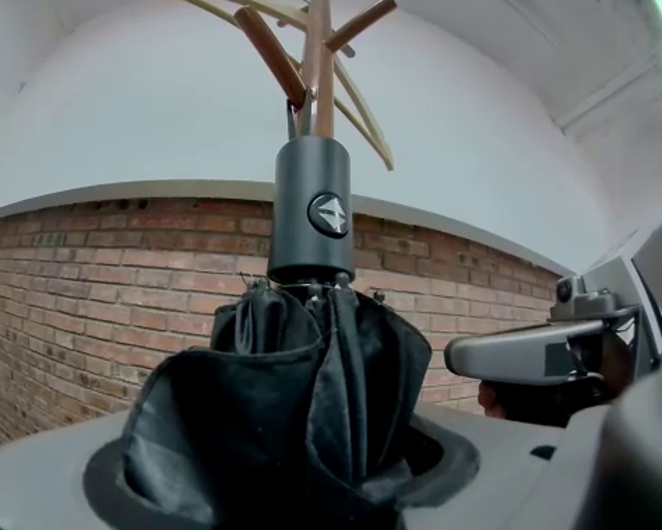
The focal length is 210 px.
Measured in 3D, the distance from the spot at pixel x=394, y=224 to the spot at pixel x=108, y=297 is 922 millimeters.
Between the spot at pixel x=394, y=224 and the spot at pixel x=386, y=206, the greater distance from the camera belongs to the spot at pixel x=394, y=224.
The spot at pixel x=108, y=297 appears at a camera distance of 407 millimeters.
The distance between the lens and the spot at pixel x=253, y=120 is 477 millimeters.
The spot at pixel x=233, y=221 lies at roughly 553 millimeters from the camera.
